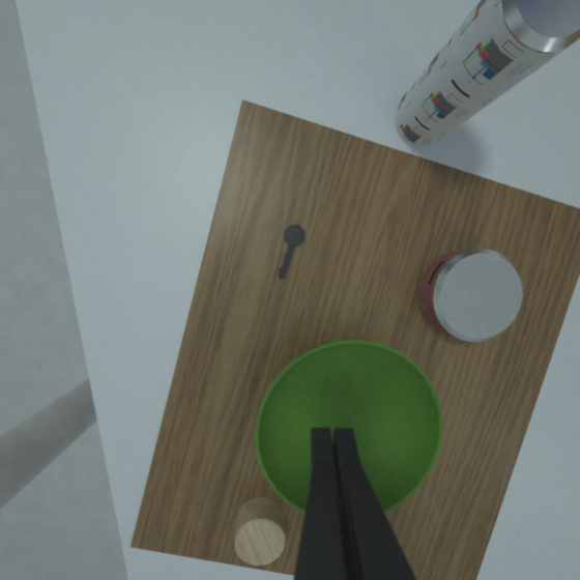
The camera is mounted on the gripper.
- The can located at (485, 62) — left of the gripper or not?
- No
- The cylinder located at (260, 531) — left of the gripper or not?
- Yes
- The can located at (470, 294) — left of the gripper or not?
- No
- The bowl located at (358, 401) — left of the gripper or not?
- No
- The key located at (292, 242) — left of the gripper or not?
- Yes
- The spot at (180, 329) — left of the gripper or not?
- Yes
